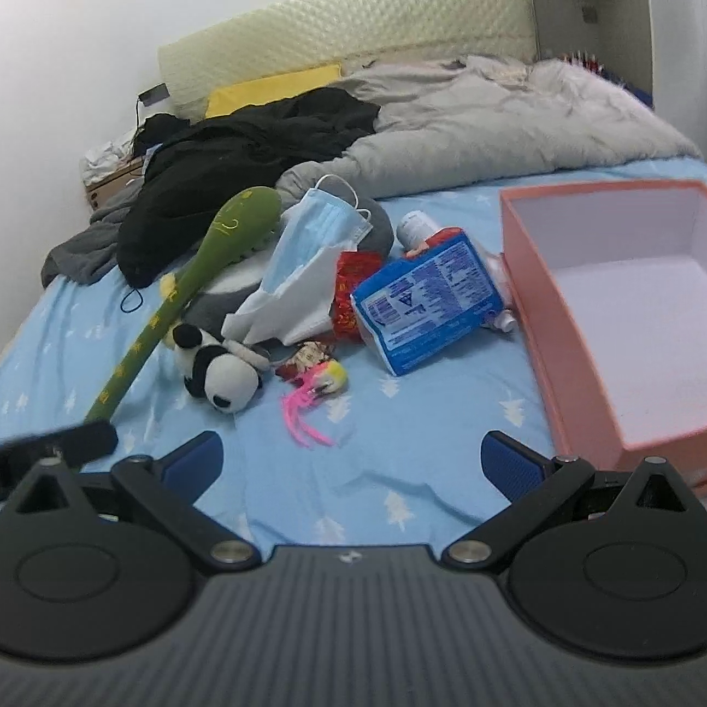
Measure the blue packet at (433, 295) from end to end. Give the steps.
Actual size ≈ 14.8 cm
Endpoints: (364, 339), (483, 264)
Size in pixels = √((483 - 364)² + (339 - 264)²) = 141 px
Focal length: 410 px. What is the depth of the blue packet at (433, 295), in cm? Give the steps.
Depth = focal length · actual size / size in pixels = 410 · 14.8 / 141 = 43.0 cm
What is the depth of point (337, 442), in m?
0.370
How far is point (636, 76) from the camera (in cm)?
126.1
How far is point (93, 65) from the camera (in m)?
1.385
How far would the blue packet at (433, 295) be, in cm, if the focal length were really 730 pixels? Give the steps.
Depth = focal length · actual size / size in pixels = 730 · 14.8 / 141 = 76.6 cm
